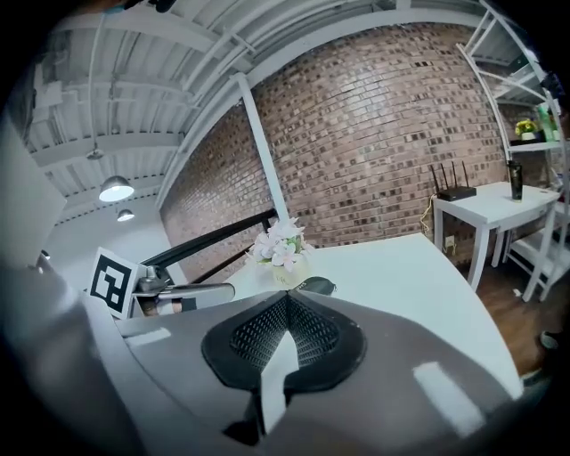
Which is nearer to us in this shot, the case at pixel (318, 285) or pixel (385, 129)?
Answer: the case at pixel (318, 285)
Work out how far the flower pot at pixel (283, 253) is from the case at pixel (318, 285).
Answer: about 11.0 centimeters
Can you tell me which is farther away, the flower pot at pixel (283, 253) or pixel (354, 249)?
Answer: pixel (354, 249)
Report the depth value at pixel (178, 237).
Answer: about 340.0 centimeters
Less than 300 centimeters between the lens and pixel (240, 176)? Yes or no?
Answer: yes
